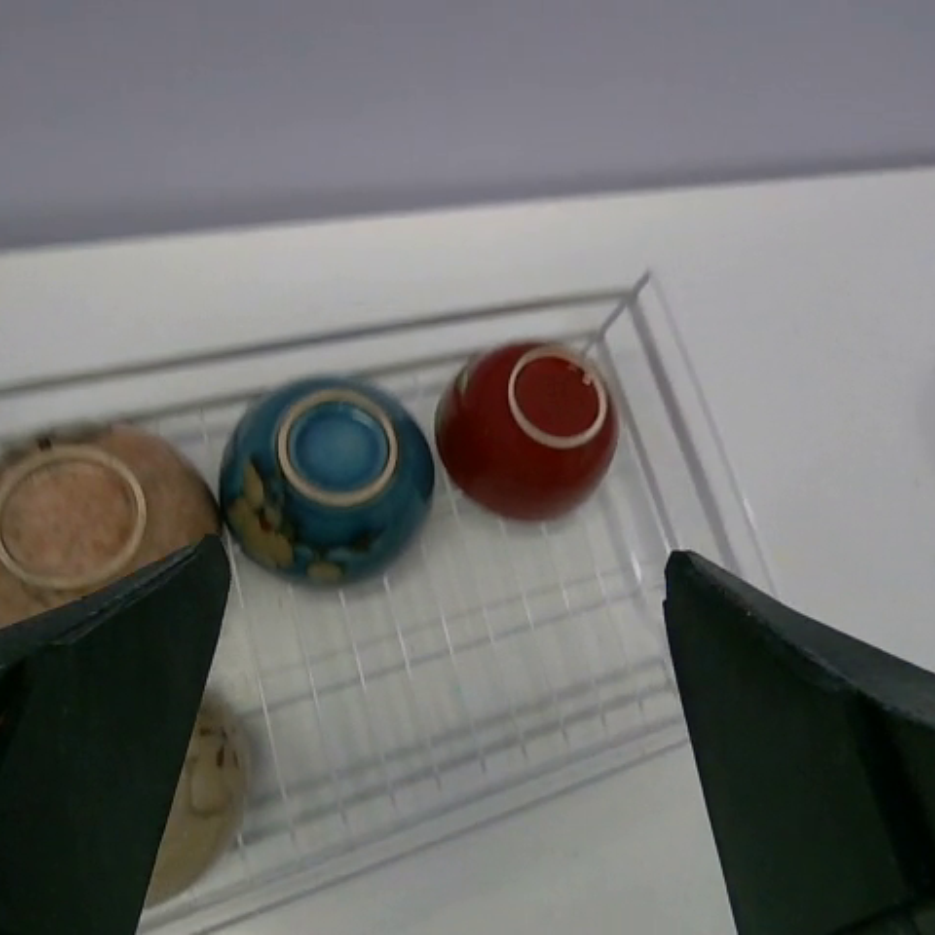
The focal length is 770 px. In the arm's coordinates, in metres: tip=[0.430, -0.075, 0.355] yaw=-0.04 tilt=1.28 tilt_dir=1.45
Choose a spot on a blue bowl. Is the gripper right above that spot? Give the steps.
Blue bowl: at (328, 462)
Spot straight below the gripper: (321, 707)
Error right in the picture ~ -0.014 m
Error up in the picture ~ 0.109 m
Picture right, in the arm's axes = (cos(yaw), sin(yaw)) = (cos(-0.04), sin(-0.04)) = (0.999, -0.040)
Picture up, in the arm's axes = (-sin(yaw), cos(yaw)) = (0.040, 0.999)
Move = error right * picture right + error up * picture up = -0.014 * (0.999, -0.040) + 0.109 * (0.040, 0.999) = (-0.010, 0.109) m
Target = tip + move = (0.430, -0.075) + (-0.010, 0.109) = (0.420, 0.034) m
Length of the move = sqrt((-0.010)**2 + 0.109**2) = 0.109 m
Lined up (within 0.02 m)? 0.109 >= 0.02, so no
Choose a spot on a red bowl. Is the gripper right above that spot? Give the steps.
Red bowl: at (526, 429)
Spot straight below the gripper: (321, 707)
Error right in the picture ~ 0.091 m
Error up in the picture ~ 0.143 m
Picture right, in the arm's axes = (cos(yaw), sin(yaw)) = (cos(-0.04), sin(-0.04)) = (0.999, -0.040)
Picture up, in the arm's axes = (-sin(yaw), cos(yaw)) = (0.040, 0.999)
Move = error right * picture right + error up * picture up = 0.091 * (0.999, -0.040) + 0.143 * (0.040, 0.999) = (0.097, 0.139) m
Target = tip + move = (0.430, -0.075) + (0.097, 0.139) = (0.527, 0.064) m
Length of the move = sqrt(0.097**2 + 0.139**2) = 0.169 m
Lined up (within 0.02 m)? 0.169 >= 0.02, so no
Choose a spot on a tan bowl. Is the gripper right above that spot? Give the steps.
Tan bowl: at (211, 793)
Spot straight below the gripper: (321, 707)
Error right in the picture ~ -0.051 m
Error up in the picture ~ -0.047 m
Picture right, in the arm's axes = (cos(yaw), sin(yaw)) = (cos(-0.04), sin(-0.04)) = (0.999, -0.040)
Picture up, in the arm's axes = (-sin(yaw), cos(yaw)) = (0.040, 0.999)
Move = error right * picture right + error up * picture up = -0.051 * (0.999, -0.040) + (-0.047) * (0.040, 0.999) = (-0.053, -0.045) m
Target = tip + move = (0.430, -0.075) + (-0.053, -0.045) = (0.377, -0.120) m
Length of the move = sqrt((-0.053)**2 + (-0.045)**2) = 0.070 m
Lined up (within 0.02 m)? 0.070 >= 0.02, so no
